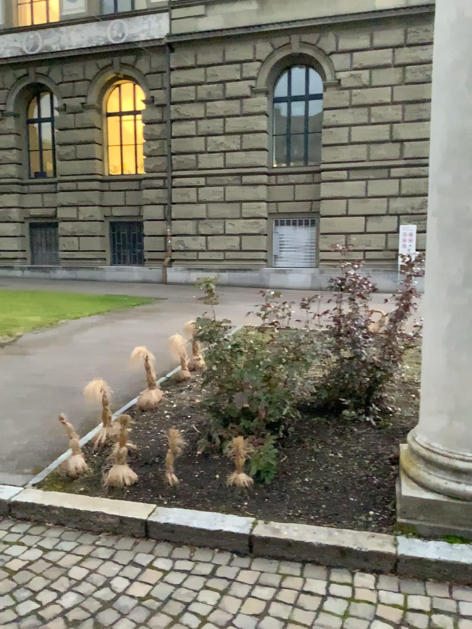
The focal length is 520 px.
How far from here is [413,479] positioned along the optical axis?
2.64 m

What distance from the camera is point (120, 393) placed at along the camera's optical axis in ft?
16.3

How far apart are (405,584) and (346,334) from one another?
1.88m

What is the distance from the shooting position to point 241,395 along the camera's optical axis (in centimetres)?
339

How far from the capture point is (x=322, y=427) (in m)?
3.72

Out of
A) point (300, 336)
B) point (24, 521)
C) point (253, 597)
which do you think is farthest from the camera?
point (300, 336)

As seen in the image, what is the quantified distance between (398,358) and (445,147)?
1858mm

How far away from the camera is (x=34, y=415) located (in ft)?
14.3

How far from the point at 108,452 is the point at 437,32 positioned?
10.0 feet

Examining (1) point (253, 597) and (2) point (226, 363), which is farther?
(2) point (226, 363)

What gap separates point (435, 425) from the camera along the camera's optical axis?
2.67 m

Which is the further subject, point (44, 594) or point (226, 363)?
point (226, 363)

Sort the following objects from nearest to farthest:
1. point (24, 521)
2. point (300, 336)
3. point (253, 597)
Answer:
1. point (253, 597)
2. point (24, 521)
3. point (300, 336)

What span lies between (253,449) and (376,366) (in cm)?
116

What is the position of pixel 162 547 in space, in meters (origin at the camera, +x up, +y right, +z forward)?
(-1.21, -0.37, 2.61)

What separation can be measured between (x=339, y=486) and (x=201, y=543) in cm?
86

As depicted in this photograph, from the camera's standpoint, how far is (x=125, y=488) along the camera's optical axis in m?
3.06

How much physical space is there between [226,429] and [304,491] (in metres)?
0.79

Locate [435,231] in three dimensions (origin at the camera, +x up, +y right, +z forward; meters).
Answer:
(0.38, 0.99, 2.58)

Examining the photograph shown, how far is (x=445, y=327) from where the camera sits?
2.55 metres

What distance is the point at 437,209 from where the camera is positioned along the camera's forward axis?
255cm

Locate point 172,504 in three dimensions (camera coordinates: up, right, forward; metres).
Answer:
(-1.09, -0.35, 2.88)
